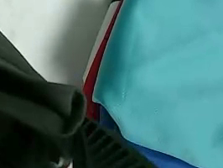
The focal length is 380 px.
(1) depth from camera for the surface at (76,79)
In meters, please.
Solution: 0.30 meters
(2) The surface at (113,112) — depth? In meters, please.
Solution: 0.23 meters
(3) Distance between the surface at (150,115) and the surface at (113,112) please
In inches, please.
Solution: 1 inch
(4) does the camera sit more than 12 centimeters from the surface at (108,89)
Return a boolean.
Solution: True
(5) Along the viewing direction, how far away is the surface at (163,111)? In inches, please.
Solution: 9 inches
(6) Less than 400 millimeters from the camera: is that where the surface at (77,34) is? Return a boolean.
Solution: True
